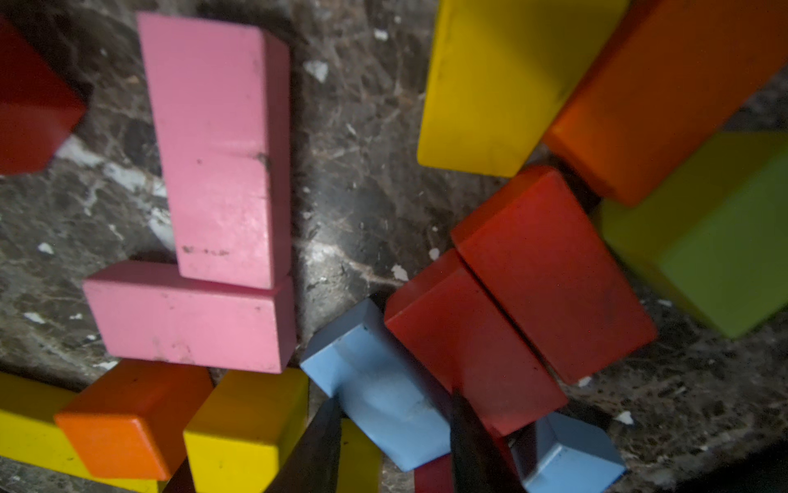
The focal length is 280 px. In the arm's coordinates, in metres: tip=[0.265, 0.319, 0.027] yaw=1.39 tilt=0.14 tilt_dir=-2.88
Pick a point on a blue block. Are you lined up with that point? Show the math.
Blue block: pixel (375, 376)
Spot straight below the gripper: (392, 408)
Offset right in the image ~ -0.005 m
Offset up in the image ~ 0.013 m
Image right, in the arm's axes = (cos(yaw), sin(yaw)) = (cos(1.39), sin(1.39)) = (0.180, 0.984)
Image up, in the arm's axes = (-sin(yaw), cos(yaw)) = (-0.984, 0.180)
Move = offset right * image right + offset up * image up = -0.005 * (0.180, 0.984) + 0.013 * (-0.984, 0.180) = (-0.014, -0.003) m
Goal = tip + move = (0.265, 0.319) + (-0.014, -0.003) = (0.251, 0.316) m
Length of the move = sqrt((-0.014)**2 + (-0.003)**2) = 0.014 m
Lined up (within 0.02 m)? 0.014 < 0.02, so yes
